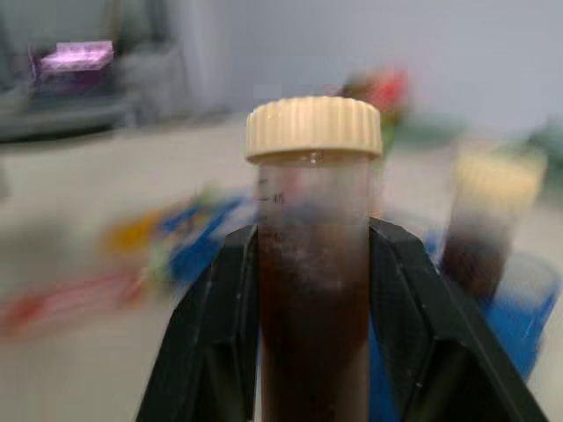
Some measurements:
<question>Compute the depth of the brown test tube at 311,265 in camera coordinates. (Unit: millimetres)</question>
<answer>78</answer>
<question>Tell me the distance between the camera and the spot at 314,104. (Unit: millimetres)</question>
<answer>76</answer>
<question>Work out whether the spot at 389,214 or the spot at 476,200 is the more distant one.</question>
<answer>spot at 389,214</answer>
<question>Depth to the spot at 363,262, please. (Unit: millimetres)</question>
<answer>84</answer>
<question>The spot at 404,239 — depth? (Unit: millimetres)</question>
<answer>80</answer>
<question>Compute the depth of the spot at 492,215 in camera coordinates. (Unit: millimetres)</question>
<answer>150</answer>
